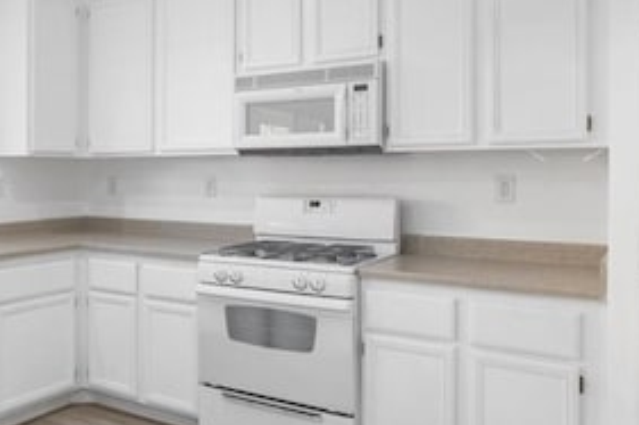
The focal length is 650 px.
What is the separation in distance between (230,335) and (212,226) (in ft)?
3.35

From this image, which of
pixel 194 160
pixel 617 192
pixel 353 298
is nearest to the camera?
pixel 617 192

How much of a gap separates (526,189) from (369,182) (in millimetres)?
731

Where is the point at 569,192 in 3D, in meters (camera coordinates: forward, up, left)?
(3.03, 0.09, -1.03)

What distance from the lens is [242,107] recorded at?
330cm

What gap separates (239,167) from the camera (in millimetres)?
3767

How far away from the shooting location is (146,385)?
10.9 feet

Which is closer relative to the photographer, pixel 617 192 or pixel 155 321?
pixel 617 192

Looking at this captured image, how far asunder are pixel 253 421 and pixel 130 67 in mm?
2119

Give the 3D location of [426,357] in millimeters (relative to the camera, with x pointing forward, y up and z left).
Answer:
(2676, -567, -387)

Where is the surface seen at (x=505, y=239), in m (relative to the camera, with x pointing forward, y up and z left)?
(3.14, -0.12, -0.80)

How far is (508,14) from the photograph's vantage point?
9.21 feet

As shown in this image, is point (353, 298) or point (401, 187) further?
point (401, 187)

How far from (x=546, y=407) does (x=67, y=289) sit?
7.71ft

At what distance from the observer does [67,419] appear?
3.32 meters

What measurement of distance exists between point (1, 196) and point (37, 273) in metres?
0.80

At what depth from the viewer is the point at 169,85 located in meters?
3.57

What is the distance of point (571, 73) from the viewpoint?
273 centimetres

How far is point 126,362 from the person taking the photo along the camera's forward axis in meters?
3.35

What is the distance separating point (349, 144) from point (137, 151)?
135cm

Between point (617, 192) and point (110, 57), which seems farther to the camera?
point (110, 57)

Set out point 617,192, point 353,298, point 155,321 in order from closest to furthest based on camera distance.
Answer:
point 617,192
point 353,298
point 155,321

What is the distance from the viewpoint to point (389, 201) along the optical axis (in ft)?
10.7
